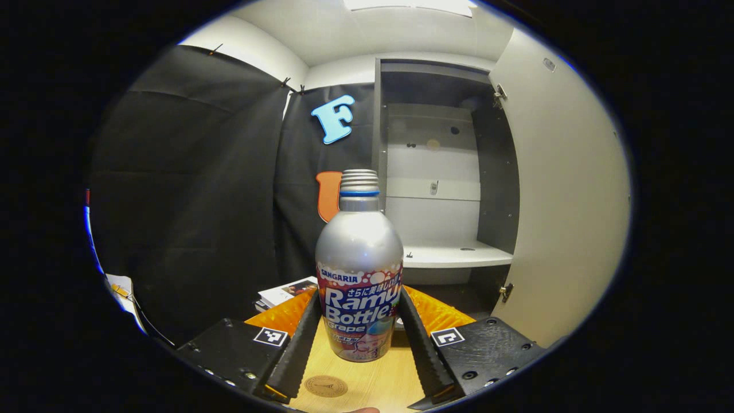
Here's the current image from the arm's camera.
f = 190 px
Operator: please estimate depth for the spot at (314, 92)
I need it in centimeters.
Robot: I'd say 87.9 cm.
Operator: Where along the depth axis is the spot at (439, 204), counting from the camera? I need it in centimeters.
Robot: Around 56.1 cm.
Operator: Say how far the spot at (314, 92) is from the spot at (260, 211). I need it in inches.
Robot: approx 33.7 in
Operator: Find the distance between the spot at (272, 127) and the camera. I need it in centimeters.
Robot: Maybe 77.9 cm.
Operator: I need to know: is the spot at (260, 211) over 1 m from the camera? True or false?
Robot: false
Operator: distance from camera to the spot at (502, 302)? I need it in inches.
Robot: Around 10.7 in.
